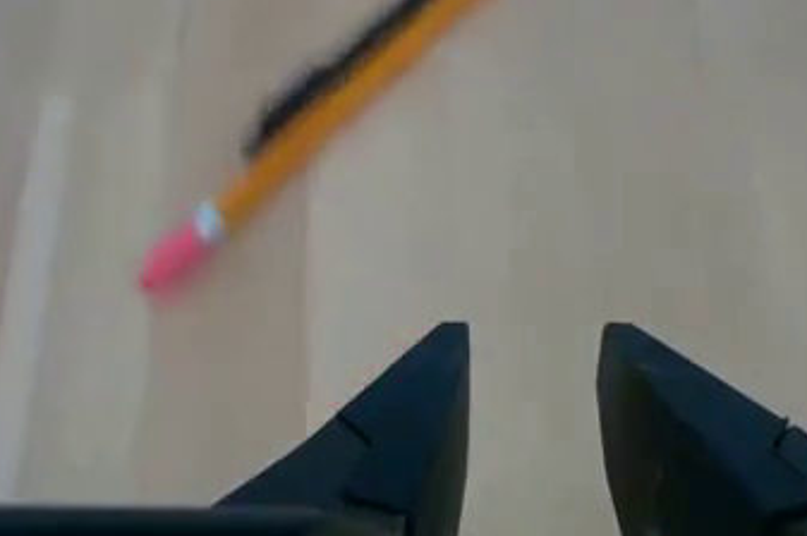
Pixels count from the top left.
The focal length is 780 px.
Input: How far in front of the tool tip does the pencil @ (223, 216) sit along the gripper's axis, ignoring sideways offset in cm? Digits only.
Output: 13.3
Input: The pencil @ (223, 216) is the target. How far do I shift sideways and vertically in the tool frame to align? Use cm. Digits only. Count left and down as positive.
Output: 8.7, 2.5
